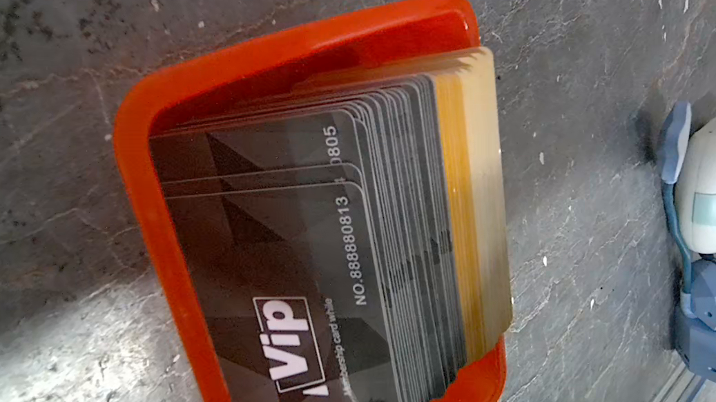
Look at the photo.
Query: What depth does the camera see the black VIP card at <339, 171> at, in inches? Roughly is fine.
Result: 4
